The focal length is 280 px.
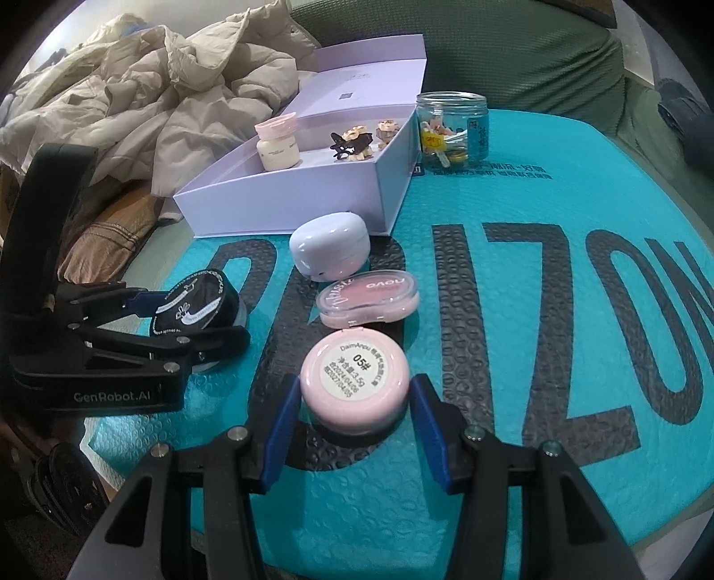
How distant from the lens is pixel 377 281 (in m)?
0.144

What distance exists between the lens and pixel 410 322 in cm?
15.0

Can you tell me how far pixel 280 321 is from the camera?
170 mm

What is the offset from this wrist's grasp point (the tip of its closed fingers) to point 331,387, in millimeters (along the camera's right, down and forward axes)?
(-10, -4, -18)

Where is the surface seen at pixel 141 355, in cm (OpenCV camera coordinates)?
(-9.2, 2.0, 9.2)

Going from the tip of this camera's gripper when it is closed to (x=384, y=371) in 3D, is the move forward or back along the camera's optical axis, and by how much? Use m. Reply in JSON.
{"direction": "back", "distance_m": 0.018}

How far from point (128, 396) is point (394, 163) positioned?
0.718ft

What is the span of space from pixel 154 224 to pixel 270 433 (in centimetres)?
45.9

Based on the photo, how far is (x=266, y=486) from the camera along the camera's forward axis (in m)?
0.062

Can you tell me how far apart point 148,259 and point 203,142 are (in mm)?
195

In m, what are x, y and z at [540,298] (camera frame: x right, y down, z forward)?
(0.112, -0.006, 0.138)

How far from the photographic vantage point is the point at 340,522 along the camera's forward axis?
0.297ft

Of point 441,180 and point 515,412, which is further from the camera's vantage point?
point 441,180

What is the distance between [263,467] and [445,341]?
0.350ft

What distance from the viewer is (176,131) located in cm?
29.5

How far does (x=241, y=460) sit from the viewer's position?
66 millimetres

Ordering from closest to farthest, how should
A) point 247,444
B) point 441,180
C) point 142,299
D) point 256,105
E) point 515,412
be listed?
1. point 247,444
2. point 515,412
3. point 142,299
4. point 441,180
5. point 256,105

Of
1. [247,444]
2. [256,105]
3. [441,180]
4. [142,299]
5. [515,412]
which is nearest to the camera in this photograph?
[247,444]

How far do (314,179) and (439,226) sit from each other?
0.321ft

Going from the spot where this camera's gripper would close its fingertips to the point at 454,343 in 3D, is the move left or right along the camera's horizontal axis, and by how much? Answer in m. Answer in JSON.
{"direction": "right", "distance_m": 0.051}

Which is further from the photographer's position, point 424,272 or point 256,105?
point 256,105

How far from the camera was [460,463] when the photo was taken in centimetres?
6.4

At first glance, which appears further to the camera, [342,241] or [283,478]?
[342,241]

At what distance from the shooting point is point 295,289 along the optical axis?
0.606ft

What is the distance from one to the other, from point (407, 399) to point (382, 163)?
5.64 inches

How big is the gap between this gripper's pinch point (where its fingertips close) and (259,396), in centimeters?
5.5

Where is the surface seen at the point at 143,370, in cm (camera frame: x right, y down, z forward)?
(-7.8, 2.3, 7.9)
